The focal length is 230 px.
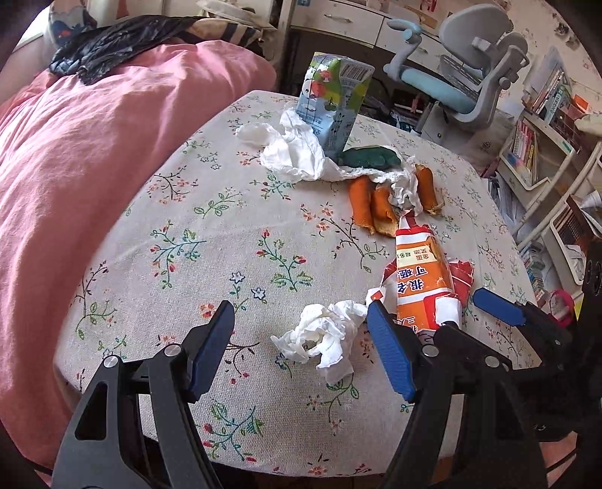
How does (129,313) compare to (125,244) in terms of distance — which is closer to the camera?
(129,313)

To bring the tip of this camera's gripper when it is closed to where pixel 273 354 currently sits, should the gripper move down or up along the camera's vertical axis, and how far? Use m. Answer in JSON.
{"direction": "down", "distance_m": 0.029}

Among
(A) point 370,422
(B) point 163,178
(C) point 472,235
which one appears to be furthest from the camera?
(C) point 472,235

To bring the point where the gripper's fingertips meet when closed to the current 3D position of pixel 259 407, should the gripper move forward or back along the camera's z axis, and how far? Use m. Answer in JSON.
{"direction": "back", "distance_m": 0.030}

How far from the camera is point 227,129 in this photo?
0.847 feet

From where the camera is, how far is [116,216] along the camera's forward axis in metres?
0.152

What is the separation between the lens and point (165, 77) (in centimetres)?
26.2

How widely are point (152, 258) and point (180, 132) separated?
0.176 meters

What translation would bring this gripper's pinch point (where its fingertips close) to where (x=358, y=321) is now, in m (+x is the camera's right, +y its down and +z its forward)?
(0.037, 0.013, 0.007)

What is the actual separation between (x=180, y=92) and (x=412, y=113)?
4.911 ft

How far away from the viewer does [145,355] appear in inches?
3.97

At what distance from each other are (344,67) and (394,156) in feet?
0.367

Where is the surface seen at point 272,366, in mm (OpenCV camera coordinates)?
(-15, 69, 118)

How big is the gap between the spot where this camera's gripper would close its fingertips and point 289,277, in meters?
0.031

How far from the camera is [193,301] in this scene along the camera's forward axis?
131 millimetres

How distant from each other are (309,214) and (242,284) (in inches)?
3.43

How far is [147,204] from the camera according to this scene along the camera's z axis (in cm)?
16.5

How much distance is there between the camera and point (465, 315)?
0.164 metres

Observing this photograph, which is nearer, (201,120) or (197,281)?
(197,281)

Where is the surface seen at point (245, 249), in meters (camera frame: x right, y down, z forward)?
(-0.039, 0.003, 0.163)

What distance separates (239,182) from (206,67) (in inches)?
13.94

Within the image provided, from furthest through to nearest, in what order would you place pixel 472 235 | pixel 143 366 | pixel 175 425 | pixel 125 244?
pixel 472 235 → pixel 125 244 → pixel 143 366 → pixel 175 425

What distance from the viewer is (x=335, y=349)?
0.112 m

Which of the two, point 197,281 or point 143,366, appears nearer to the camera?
point 143,366

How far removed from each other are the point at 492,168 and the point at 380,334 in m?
1.084

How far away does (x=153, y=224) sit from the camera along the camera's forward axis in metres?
0.156

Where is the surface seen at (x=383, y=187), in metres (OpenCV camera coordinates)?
(0.085, -0.058, 0.219)
